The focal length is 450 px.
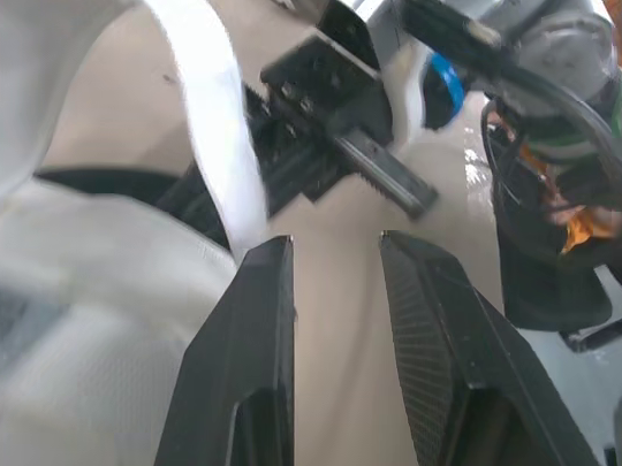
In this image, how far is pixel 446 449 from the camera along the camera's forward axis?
63mm

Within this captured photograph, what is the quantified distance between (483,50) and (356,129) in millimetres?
58

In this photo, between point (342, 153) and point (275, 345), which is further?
point (342, 153)

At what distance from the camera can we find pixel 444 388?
2.49 inches

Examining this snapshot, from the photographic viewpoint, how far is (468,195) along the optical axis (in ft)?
1.167

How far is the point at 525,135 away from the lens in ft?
0.917

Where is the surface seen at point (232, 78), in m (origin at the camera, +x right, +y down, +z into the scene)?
(-0.019, -0.037, 0.108)

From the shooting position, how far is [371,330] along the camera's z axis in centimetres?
23.7

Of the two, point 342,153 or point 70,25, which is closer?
point 70,25

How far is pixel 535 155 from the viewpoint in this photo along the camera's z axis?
0.296 metres

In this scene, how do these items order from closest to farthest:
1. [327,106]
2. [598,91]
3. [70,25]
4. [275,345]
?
[275,345], [70,25], [327,106], [598,91]

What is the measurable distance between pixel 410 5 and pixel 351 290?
0.509 feet

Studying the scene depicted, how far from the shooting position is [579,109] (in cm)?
12.8

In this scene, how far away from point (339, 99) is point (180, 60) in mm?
79

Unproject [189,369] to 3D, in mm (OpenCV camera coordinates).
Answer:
(-17, 19, 62)

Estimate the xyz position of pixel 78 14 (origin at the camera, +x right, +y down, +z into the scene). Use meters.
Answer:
(-0.054, -0.051, 0.104)

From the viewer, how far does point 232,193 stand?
0.105 meters

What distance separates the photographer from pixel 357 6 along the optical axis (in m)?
0.118

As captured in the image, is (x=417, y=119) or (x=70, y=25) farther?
(x=417, y=119)

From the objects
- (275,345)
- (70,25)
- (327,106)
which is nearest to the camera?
(275,345)

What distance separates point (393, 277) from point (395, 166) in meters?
0.081

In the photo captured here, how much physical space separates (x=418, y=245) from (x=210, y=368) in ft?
0.153

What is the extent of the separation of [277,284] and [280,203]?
0.319ft
